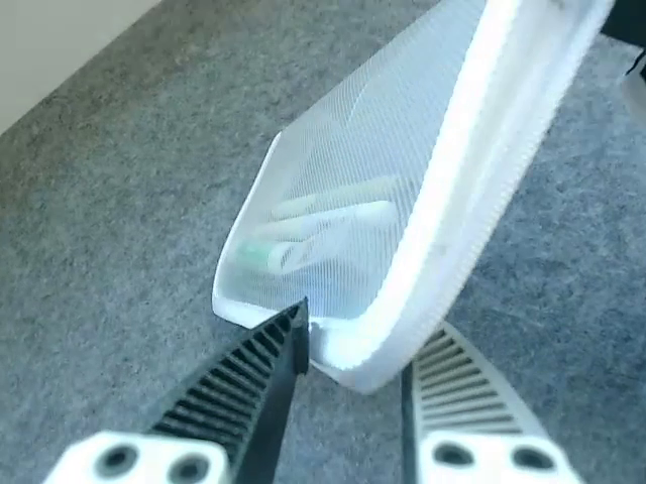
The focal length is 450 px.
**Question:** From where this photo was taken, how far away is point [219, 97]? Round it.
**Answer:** 0.36 m

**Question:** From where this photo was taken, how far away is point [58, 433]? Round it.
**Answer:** 0.28 m

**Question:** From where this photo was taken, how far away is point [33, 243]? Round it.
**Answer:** 0.36 m

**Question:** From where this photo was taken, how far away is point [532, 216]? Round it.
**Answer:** 0.24 m

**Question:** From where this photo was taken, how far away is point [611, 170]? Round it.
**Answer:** 0.23 m

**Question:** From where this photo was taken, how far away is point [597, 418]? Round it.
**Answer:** 0.19 m

